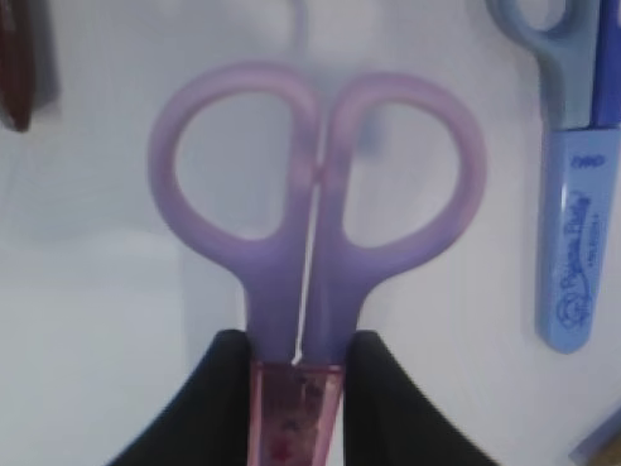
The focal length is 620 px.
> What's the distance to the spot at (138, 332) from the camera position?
18.5 centimetres.
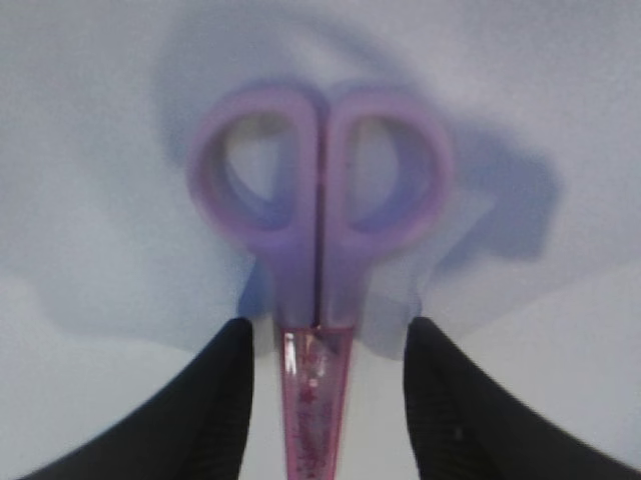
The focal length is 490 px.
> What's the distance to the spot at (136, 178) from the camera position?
10.3 centimetres.
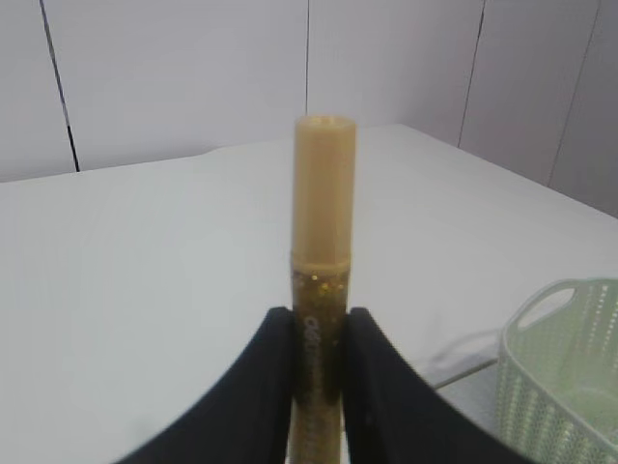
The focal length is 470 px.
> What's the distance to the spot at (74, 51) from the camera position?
68.5 centimetres.
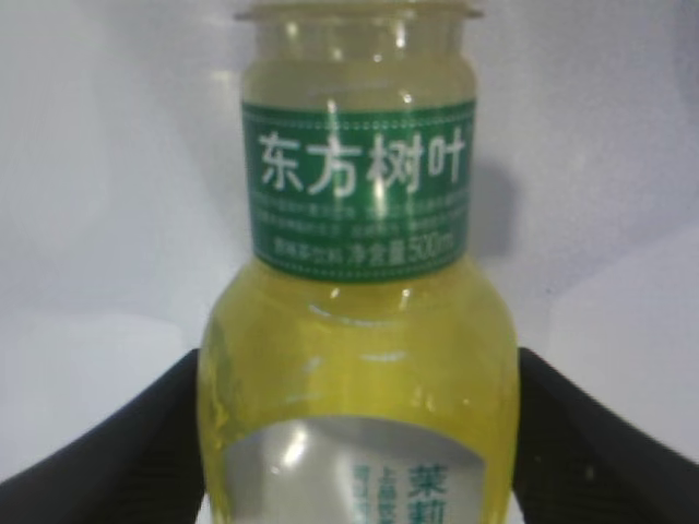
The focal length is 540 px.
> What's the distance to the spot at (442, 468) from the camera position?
8.6 centimetres.
